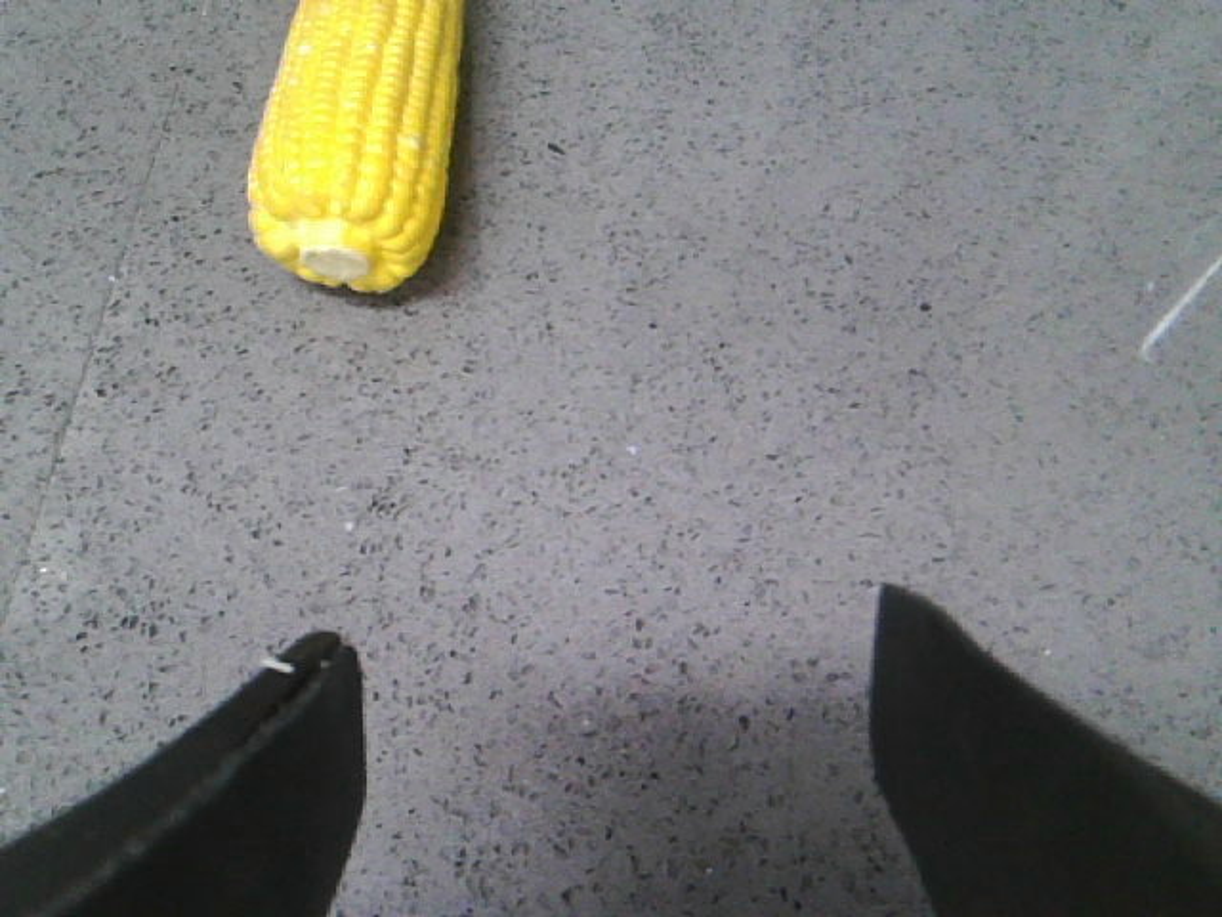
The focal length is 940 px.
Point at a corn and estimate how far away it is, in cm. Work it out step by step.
Position in the image: (350, 163)
Edge pixels: (259, 128), (447, 150)
Size in the image = sqrt((447 - 259)**2 + (150 - 128)**2) = 189 px
Physical size ~ 4.9 cm
Depth = focal length * physical size / size in the image = 940 * 4.9 / 189 = 24.4 cm
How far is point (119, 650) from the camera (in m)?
0.221
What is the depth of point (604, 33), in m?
0.332
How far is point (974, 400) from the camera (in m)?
0.268
